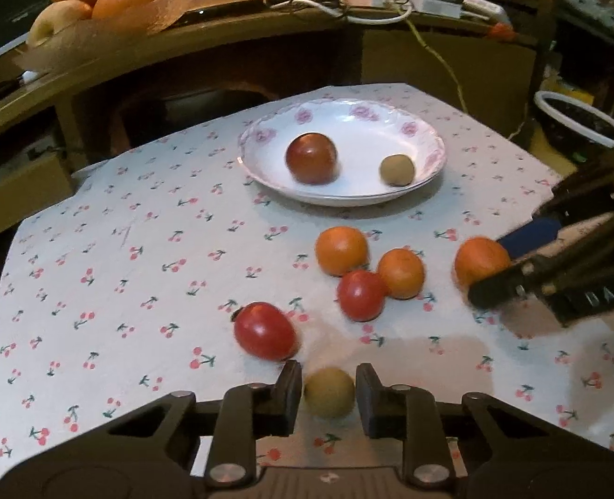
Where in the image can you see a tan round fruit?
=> (329,392)
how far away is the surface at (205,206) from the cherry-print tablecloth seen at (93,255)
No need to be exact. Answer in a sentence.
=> That's roughly 107 mm.
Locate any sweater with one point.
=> I don't see any sweater in this image.
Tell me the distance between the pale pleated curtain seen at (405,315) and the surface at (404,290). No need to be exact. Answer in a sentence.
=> I can't answer that: there isn't a pale pleated curtain in the photo.
